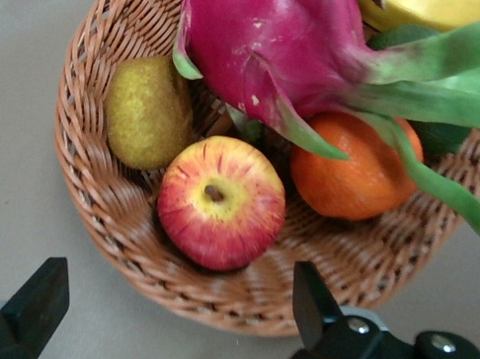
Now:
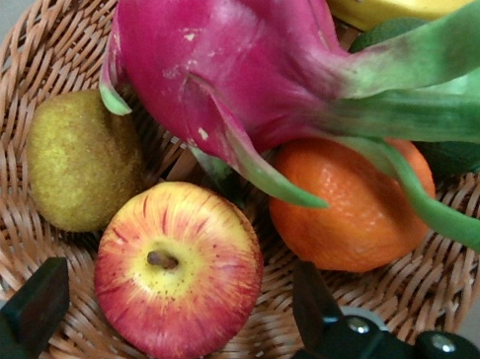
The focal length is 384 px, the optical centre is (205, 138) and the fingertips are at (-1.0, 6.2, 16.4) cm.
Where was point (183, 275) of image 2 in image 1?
[229, 205]
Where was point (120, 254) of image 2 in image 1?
[183, 185]
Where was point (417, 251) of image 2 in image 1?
[402, 209]
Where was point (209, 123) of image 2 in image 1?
[263, 92]
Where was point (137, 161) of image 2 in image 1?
[191, 118]
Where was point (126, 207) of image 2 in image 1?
[188, 151]
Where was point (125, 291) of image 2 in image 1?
[186, 213]
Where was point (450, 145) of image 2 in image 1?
[439, 128]
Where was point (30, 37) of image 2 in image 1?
[114, 7]
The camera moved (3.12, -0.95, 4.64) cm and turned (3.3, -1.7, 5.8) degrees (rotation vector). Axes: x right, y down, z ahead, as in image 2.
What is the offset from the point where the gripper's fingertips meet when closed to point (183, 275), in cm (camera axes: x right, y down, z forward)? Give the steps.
Same point in image 1: (229, 205)
Lens distortion: small
Without the rotation = (229, 205) rotated by (-3.3, 1.7, -5.8) degrees = (249, 225)
Shift in x = 249 - 183 = 66 px
Pixels from centre = 249 - 205 = 44 px
Depth = (focal length * move right - pixels from centre * move ahead) / shift = (384 * 3.12 - 44 * 4.64) / 66 = (1198.08 - 204.16) / 66 = 993.92 / 66 = 15.1 cm
Right of the camera = (x - centre x) * depth / focal length = (183 - 205) * 15.1 / 384 = -0.9 cm
Down from the camera = (y - centre y) * depth / focal length = (275 - 138) * 15.1 / 384 = 5.4 cm
From the fingertips = (right, down, depth) - fingertips = (-0.9, 5.4, 15.1) - (-1.0, 6.2, 16.4) = (0.1, -0.8, -1.3) cm
Between the fingers? yes
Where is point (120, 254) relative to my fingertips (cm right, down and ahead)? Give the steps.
Same point in image 1: (183, 185)
Lens distortion: small
Without the rotation = (183, 185) rotated by (-3.3, 1.7, -5.8) degrees = (200, 209)
Shift in x = 200 - 120 = 80 px
Pixels from centre = 200 - 205 = -5 px
Depth = (focal length * move right - pixels from centre * move ahead) / shift = (384 * 3.12 - (-5) * 4.64) / 80 = (1198.08 - (-23.2)) / 80 = 1221.28 / 80 = 15.3 cm
Right of the camera = (x - centre x) * depth / focal length = (120 - 205) * 15.3 / 384 = -3.4 cm
Down from the camera = (y - centre y) * depth / focal length = (254 - 138) * 15.3 / 384 = 4.6 cm
From the fingertips = (right, down, depth) - fingertips = (-3.4, 4.6, 15.3) - (-1.0, 6.2, 16.4) = (-2.4, -1.6, -1.1) cm
Between the fingers? maybe
